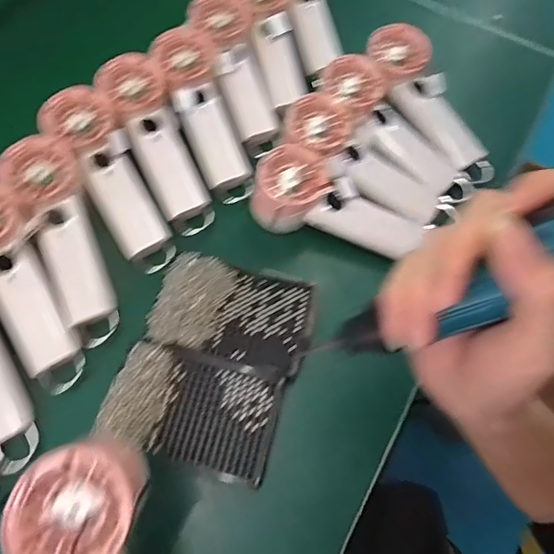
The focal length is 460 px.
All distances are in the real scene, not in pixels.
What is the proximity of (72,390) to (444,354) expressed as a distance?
1.036 ft

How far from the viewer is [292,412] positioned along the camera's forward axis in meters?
0.45

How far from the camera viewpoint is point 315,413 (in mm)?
450

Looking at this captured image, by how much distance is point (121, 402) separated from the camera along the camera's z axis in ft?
1.20

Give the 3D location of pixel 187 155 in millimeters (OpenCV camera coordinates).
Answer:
(-91, -124, 463)

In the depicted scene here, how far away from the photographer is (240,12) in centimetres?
50.9

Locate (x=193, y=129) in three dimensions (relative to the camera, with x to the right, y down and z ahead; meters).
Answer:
(-0.087, -0.154, 0.475)

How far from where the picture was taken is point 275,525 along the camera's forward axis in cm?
41.9

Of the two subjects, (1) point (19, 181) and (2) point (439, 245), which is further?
(1) point (19, 181)

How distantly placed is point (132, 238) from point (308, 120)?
0.675 ft

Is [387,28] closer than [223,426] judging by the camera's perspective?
No

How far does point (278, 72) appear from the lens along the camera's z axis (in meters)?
0.51

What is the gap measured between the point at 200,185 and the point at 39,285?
6.85 inches

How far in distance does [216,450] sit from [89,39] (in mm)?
621

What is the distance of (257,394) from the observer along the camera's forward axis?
15.01 inches

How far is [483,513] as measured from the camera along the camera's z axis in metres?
0.49

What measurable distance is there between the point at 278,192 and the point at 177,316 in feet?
0.47

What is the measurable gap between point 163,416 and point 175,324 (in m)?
0.08

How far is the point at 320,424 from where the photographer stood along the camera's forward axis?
448 millimetres

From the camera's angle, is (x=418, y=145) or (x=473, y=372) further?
(x=418, y=145)

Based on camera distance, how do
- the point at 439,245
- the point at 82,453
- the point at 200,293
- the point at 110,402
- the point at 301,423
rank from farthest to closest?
the point at 301,423 → the point at 200,293 → the point at 110,402 → the point at 82,453 → the point at 439,245

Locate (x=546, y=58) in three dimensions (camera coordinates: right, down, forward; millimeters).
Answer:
(349, -282, 589)

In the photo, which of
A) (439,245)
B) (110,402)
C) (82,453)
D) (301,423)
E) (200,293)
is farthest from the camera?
(301,423)
